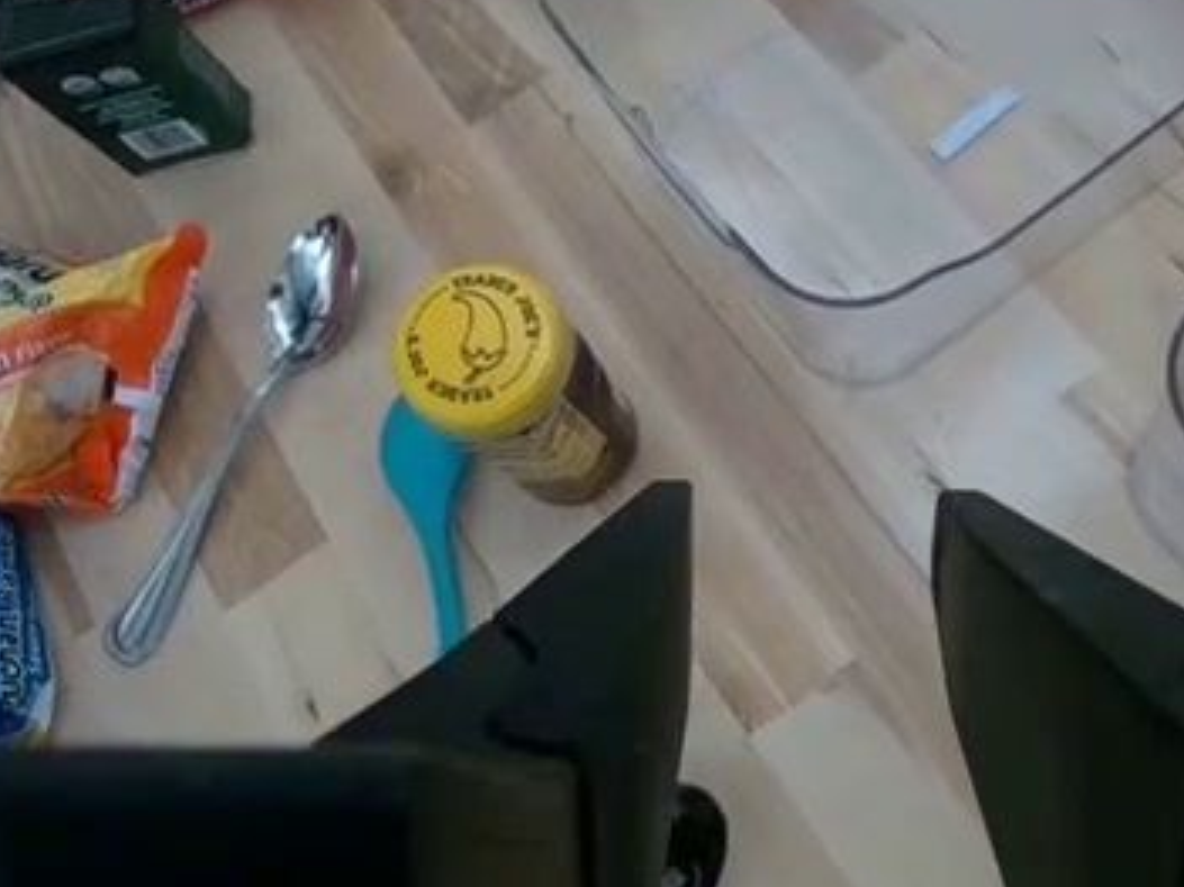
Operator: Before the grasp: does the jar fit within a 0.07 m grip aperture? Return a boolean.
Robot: True
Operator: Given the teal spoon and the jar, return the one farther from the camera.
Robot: teal spoon
